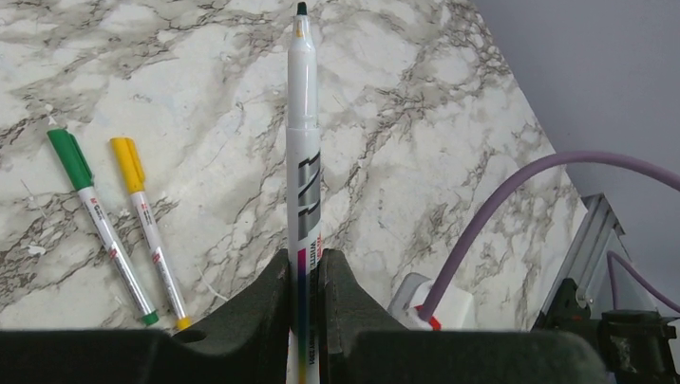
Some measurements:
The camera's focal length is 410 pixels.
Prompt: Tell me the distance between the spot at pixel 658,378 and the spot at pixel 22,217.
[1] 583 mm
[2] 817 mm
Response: 1

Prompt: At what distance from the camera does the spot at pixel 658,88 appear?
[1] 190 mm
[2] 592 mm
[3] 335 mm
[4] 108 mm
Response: 2

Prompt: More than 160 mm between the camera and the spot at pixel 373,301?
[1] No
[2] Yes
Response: 1

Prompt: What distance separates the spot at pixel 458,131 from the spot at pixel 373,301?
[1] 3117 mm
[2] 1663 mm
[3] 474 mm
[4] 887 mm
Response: 3

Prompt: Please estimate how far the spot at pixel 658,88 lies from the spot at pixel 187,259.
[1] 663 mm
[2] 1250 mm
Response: 1

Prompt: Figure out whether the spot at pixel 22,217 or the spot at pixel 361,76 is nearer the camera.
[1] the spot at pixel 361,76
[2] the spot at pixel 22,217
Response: 2

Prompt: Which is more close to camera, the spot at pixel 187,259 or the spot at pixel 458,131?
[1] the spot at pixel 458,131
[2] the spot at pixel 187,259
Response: 2

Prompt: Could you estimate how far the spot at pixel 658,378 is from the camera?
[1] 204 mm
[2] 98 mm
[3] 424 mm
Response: 3

